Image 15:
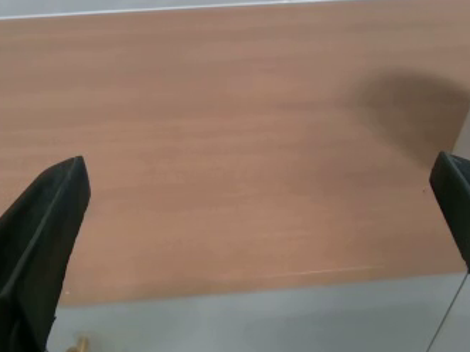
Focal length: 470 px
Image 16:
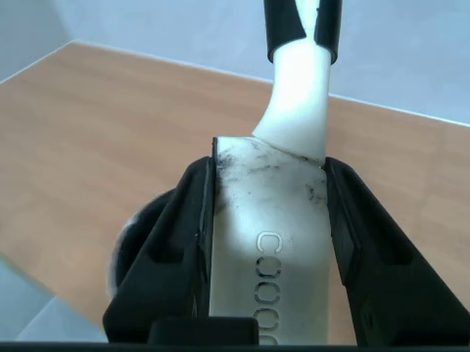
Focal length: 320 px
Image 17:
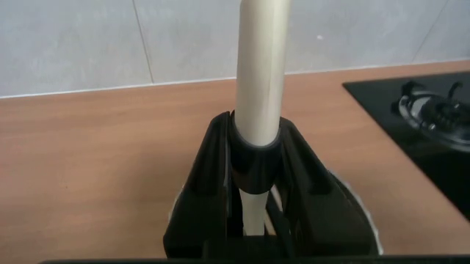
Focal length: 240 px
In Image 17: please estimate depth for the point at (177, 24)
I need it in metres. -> Approximately 0.533 meters.
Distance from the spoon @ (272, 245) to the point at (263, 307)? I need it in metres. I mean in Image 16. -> 0.022 meters or so.
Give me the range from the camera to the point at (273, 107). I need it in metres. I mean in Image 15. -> The depth is 0.553 meters.
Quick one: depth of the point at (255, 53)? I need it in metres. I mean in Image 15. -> It's roughly 0.662 meters from the lens.
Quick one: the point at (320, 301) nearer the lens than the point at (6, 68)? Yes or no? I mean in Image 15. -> Yes
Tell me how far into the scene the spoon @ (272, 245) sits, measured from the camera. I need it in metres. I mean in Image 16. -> The depth is 0.113 meters.
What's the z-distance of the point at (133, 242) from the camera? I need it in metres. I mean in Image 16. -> I'd estimate 0.268 meters.
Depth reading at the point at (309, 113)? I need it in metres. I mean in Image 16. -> 0.126 meters, roughly.
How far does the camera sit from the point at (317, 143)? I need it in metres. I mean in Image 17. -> I'd say 0.498 meters.
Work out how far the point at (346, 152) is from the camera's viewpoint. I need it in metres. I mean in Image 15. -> Close to 0.488 meters.
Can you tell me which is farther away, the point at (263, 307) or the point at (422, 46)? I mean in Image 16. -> the point at (422, 46)
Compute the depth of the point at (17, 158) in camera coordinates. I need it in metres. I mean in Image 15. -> Estimated at 0.479 meters.
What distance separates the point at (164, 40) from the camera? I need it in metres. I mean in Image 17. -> The point at (164, 40) sits about 0.551 meters away.
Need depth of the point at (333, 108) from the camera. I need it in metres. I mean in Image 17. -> Around 0.591 meters.
